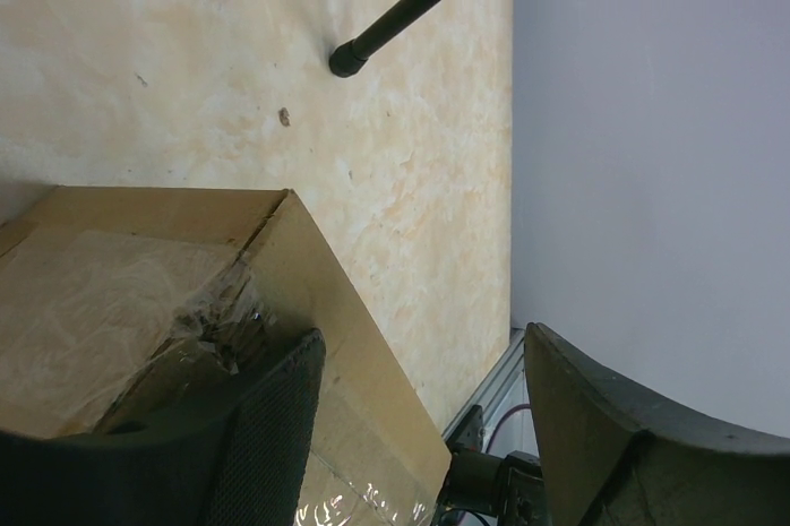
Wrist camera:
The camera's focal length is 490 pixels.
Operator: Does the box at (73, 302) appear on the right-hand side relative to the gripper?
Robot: No.
